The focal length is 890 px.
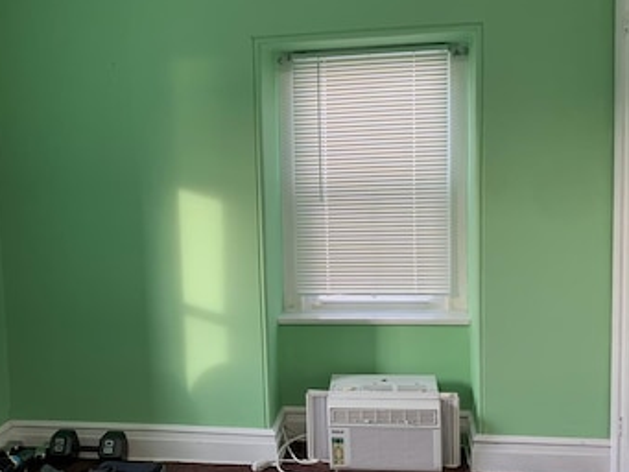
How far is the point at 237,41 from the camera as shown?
394 centimetres

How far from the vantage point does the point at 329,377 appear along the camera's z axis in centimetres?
438

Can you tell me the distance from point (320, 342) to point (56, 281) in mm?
1316

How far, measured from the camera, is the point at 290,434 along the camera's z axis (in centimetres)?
437

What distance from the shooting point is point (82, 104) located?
403 cm

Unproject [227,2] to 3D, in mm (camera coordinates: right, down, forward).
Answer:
(-386, -1031, 3922)

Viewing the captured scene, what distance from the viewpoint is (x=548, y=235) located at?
153 inches

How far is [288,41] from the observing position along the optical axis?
3.95 meters

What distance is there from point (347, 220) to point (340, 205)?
3.2 inches

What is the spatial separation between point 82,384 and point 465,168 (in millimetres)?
2102

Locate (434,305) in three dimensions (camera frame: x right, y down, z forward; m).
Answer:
(0.57, 0.34, 4.40)

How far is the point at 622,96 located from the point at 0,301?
2.90 m

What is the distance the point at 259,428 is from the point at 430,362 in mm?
882

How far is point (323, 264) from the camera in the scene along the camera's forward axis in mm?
4414

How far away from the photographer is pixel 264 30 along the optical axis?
154 inches

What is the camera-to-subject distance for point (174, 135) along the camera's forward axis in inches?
158

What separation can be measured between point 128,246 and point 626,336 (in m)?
2.17

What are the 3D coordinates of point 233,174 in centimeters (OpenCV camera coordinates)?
(-37, -28, 399)
